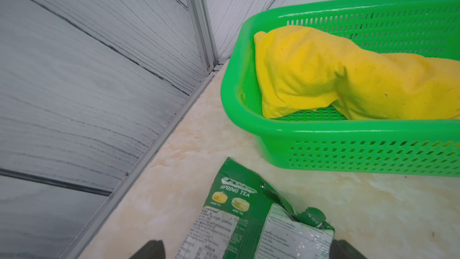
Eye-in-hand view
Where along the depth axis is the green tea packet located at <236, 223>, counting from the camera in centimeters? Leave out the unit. 15.4
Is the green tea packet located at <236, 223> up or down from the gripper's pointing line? down
